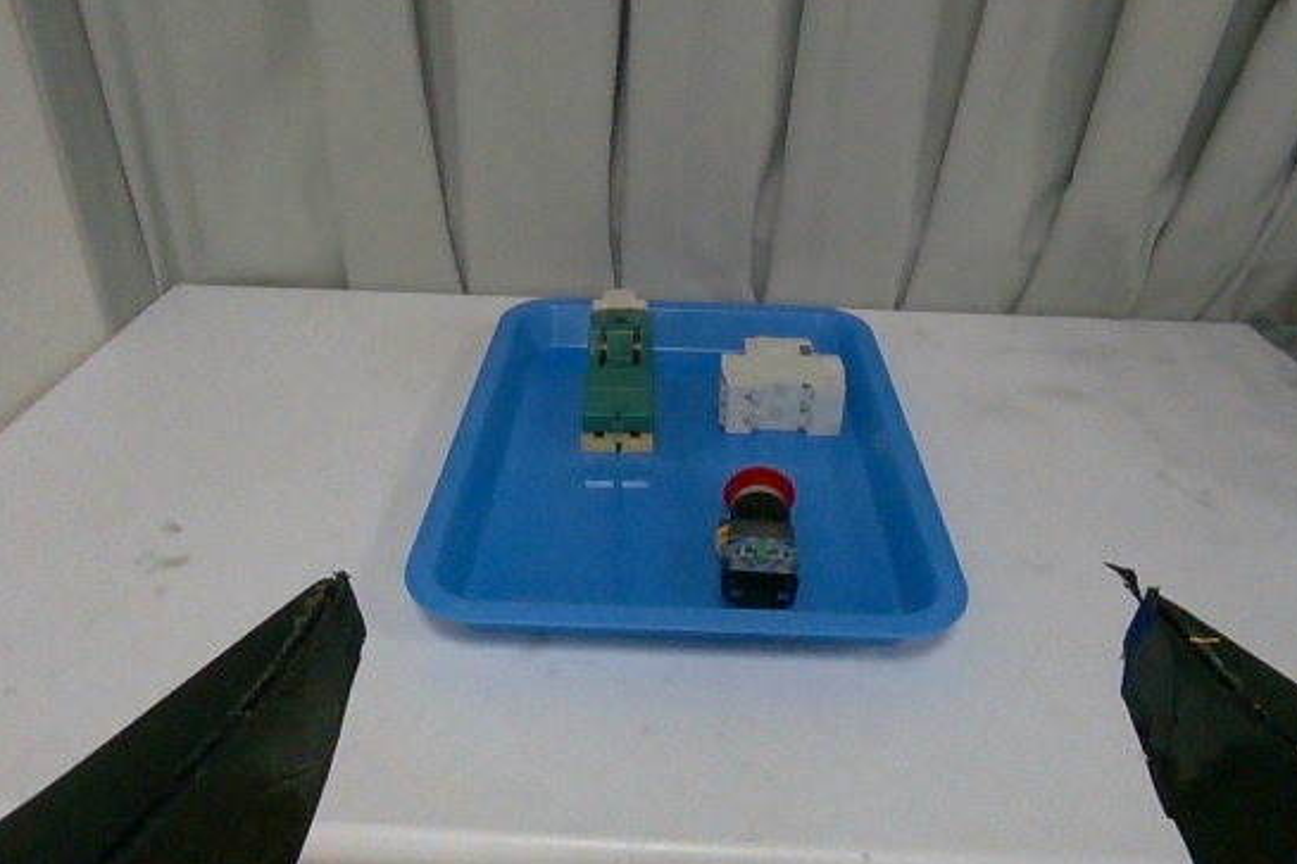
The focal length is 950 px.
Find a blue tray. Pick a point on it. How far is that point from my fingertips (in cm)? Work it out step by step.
Where the fingertips would meet: pixel (727, 587), depth: about 10.2 cm
Blue tray: pixel (546, 534), depth: about 51.2 cm
Forward = object depth - fingertip depth = 51.2 - 10.2 = 41.0 cm
Right of the fingertips: about -6.2 cm
Down from the fingertips: about 5.7 cm
Distance = sqrt(forward^2 + right^2 + down^2) = sqrt(41.0^2 + (-6.2)^2 + 5.7^2) = 41.9 cm
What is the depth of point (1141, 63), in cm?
61.6
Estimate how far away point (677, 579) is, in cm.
48.4
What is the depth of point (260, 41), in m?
0.63
